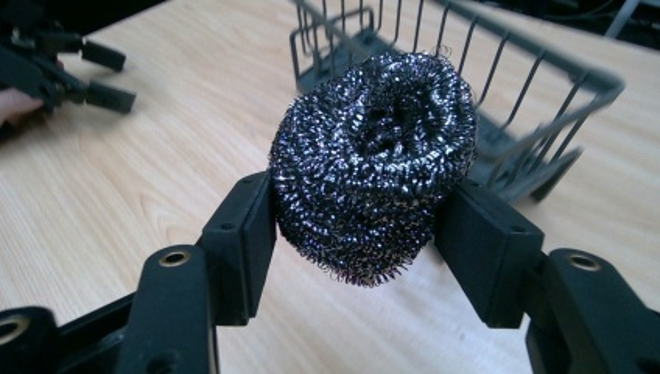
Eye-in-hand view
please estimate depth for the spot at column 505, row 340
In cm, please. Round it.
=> The spot at column 505, row 340 sits about 19 centimetres away.
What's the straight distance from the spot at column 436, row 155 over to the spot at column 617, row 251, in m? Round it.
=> Around 0.22 metres, point to point.
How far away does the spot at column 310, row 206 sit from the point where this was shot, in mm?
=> Depth: 85 millimetres.
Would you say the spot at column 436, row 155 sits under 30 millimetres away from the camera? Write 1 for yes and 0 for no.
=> 0
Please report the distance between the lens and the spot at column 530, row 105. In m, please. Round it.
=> 0.32 metres, roughly.
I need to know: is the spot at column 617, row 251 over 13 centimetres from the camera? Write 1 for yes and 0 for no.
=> 1
